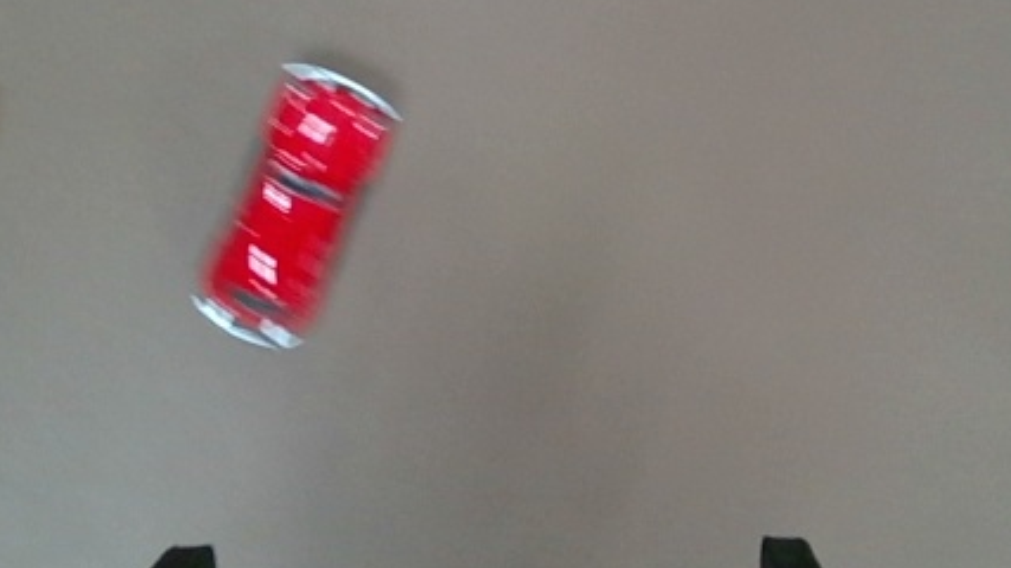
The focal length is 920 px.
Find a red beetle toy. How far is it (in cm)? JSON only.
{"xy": [332, 126], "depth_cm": 36.7}
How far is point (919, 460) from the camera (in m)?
0.483
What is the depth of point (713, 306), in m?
0.436
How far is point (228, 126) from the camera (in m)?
0.373
